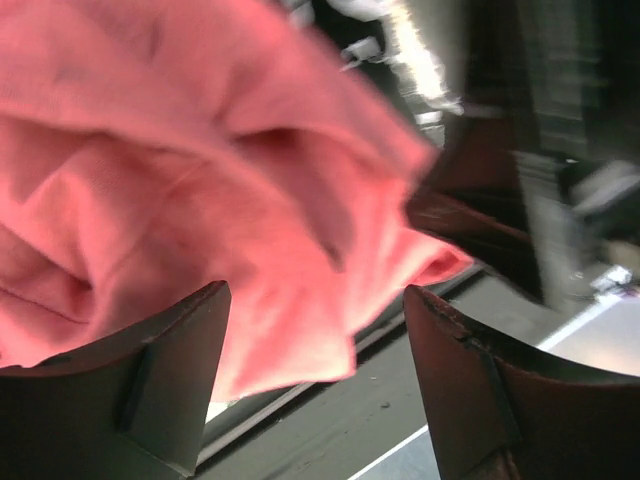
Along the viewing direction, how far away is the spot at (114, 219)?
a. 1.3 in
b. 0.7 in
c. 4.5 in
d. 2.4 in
c. 4.5 in

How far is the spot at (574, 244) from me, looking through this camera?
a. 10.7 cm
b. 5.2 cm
a. 10.7 cm

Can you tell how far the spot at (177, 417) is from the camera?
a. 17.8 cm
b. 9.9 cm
b. 9.9 cm

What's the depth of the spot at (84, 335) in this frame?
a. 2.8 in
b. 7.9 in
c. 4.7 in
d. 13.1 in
c. 4.7 in

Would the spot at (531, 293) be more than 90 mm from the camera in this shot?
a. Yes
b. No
a. Yes

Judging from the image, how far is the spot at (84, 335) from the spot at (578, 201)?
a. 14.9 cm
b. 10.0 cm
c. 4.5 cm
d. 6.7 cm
a. 14.9 cm

